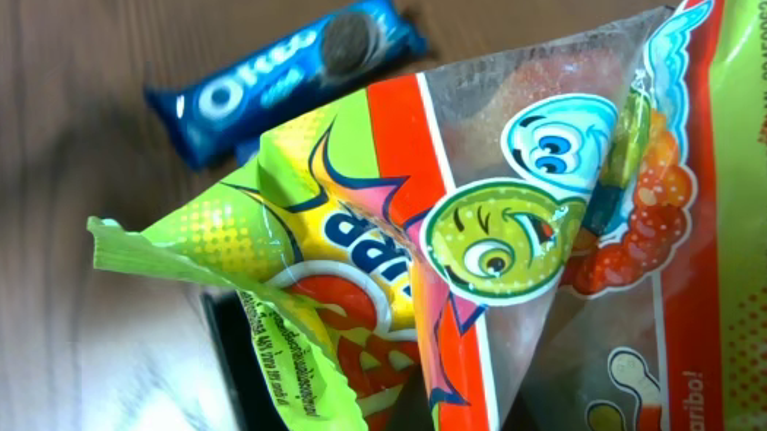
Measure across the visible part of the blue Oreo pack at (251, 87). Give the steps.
True size ≈ 16.5 cm
Endpoints: (169, 130), (398, 14)
Size in the image = √((398 − 169)² + (130 − 14)²) = 257 px
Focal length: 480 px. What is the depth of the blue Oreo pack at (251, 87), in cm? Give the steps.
Distance from the camera = focal length × true size ÷ size in the image = 480 × 16.5 ÷ 257 = 30.8 cm
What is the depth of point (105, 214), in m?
0.304
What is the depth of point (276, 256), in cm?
10.7
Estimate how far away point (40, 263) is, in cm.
29.2
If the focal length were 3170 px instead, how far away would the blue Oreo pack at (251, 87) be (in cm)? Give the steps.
Distance from the camera = focal length × true size ÷ size in the image = 3170 × 16.5 ÷ 257 = 203.5 cm
